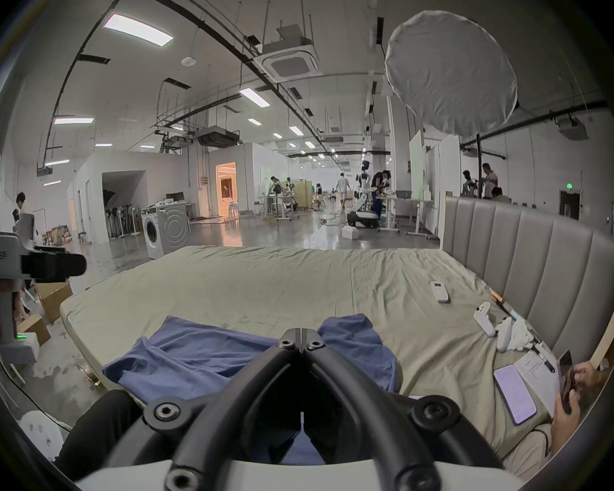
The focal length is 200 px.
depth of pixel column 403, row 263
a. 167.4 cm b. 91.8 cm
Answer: b
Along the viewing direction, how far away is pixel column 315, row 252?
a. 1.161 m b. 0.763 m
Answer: a
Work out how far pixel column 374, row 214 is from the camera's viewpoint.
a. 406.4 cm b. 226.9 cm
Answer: a
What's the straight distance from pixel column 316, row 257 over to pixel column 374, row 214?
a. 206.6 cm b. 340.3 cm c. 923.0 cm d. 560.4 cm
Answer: b
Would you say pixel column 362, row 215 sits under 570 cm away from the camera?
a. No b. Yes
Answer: b
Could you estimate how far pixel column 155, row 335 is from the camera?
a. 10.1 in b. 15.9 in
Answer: b
